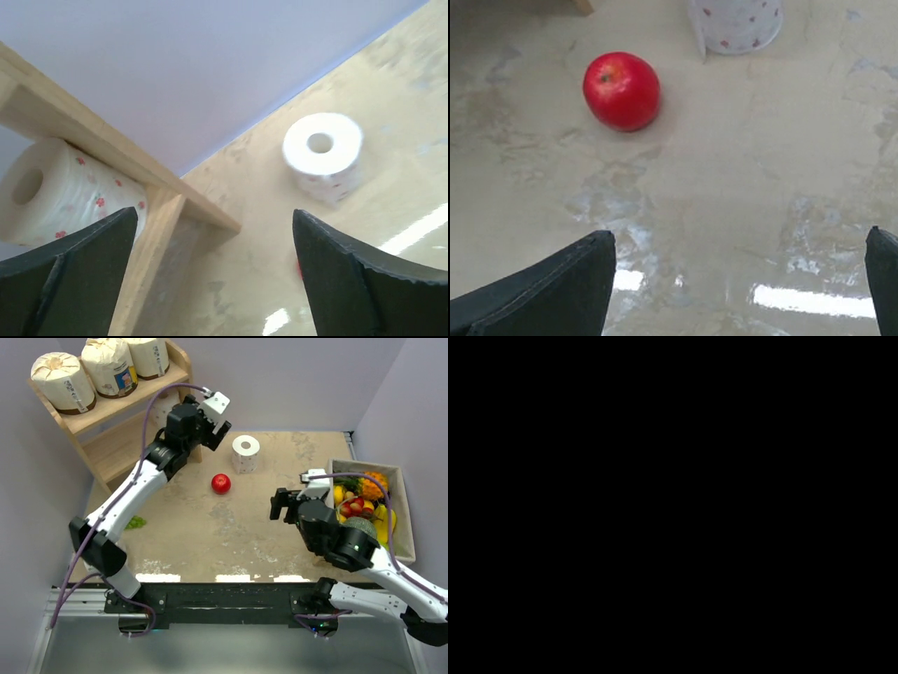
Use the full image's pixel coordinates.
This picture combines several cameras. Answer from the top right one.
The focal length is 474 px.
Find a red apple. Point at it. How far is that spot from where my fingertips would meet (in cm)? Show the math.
Where the fingertips would meet: at (738, 240), depth ≈ 14.9 cm
Red apple: at (622, 90), depth ≈ 45.5 cm
Forward = object depth - fingertip depth = 45.5 - 14.9 = 30.6 cm
Right of the fingertips ≈ -11.5 cm
Down from the fingertips ≈ -10.8 cm
Total distance = √(forward² + right² + down²) = √(30.6² + (-11.5)² + (-10.8)²) = 34.4 cm
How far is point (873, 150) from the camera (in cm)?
47.1
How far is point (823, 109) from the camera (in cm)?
49.5
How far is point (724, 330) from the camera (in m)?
0.420
